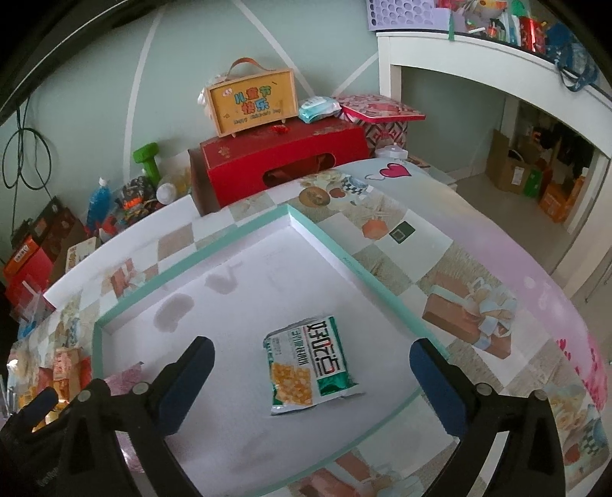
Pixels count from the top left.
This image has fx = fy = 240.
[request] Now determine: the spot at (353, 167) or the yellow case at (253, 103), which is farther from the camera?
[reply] the yellow case at (253, 103)
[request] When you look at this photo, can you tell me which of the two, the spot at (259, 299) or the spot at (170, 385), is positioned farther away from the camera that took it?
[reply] the spot at (259, 299)
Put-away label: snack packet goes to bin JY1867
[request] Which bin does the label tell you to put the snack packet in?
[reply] The label says it goes to bin JY1867.
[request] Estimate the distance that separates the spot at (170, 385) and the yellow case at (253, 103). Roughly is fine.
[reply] about 561 mm
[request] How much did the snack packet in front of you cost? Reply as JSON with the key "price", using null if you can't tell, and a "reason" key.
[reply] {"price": null, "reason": "The photo can't show what the packet cost."}
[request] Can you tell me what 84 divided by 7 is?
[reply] 84 divided by 7 is 12.
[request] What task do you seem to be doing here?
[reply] Picking up a snack packet
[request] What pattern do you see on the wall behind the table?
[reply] Pale diagonal lines
